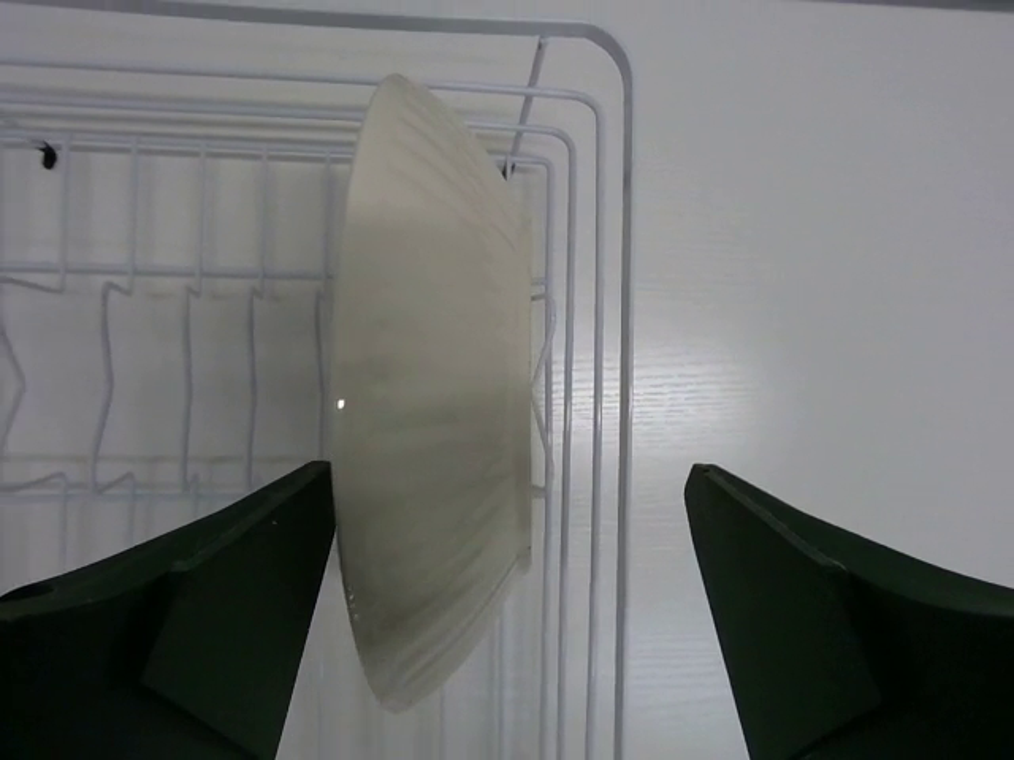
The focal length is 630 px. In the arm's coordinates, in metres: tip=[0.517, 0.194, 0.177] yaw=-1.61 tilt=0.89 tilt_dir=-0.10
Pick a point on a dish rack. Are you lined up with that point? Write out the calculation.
Dish rack: at (178, 146)
Where the gripper would land if it went straight down: (506, 477)
Offset right in the picture ≈ -0.158 m
Offset up in the picture ≈ 0.154 m
Picture right, in the arm's axes = (cos(yaw), sin(yaw)) = (cos(-1.61), sin(-1.61)) = (-0.039, -0.999)
Picture up, in the arm's axes = (-sin(yaw), cos(yaw)) = (0.999, -0.039)
Move = offset right × picture right + offset up × picture up = -0.158 × (-0.039, -0.999) + 0.154 × (0.999, -0.039) = (0.160, 0.152) m
Goal = tip + move = (0.517, 0.194) + (0.160, 0.152) = (0.677, 0.346) m
Length of the move = √(0.160² + 0.152²) = 0.221 m
Lined up (within 0.02 m)? 0.221 ≥ 0.02, so no
